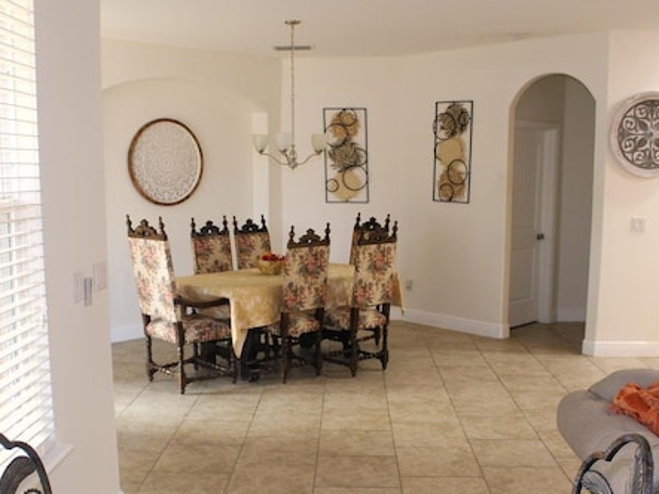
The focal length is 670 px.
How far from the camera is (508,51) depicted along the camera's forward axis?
5.97 metres

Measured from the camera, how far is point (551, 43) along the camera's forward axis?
18.8 ft

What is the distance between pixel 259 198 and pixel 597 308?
3318mm

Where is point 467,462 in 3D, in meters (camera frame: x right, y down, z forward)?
(0.75, 1.17, 3.69)

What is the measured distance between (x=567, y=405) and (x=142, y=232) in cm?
317

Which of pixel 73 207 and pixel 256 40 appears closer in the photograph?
pixel 73 207

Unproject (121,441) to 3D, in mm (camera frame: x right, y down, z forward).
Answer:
(-1229, 1144, 3906)

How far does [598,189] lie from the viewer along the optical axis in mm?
5620

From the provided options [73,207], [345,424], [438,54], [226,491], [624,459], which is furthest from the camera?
[438,54]

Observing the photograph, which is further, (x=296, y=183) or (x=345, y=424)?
(x=296, y=183)

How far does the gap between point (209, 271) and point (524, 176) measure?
3.25 m

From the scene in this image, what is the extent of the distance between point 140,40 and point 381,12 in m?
2.19

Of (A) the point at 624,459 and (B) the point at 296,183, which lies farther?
(B) the point at 296,183

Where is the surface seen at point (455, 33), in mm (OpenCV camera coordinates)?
(1031, -1746, 5510)

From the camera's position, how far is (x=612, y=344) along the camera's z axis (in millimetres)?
5736

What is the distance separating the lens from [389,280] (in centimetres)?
519

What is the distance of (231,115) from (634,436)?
228 inches

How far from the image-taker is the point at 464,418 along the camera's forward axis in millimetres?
4315

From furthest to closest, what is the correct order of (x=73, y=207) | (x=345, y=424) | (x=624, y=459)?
(x=345, y=424)
(x=73, y=207)
(x=624, y=459)

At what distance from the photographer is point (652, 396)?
242 cm

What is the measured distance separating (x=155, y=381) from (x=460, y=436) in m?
2.31

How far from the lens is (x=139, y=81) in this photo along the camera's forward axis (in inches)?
230

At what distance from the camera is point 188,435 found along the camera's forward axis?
13.2 ft
